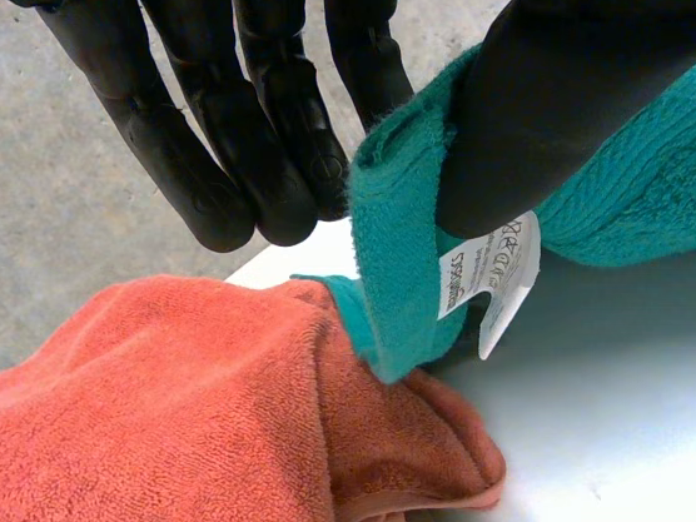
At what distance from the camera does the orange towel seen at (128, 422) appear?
approx. 224 millimeters
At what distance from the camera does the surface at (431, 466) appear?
approx. 249 millimeters
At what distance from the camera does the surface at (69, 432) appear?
approx. 222 millimeters
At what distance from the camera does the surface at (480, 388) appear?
approx. 309 millimeters
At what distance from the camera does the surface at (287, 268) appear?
approx. 622 millimeters
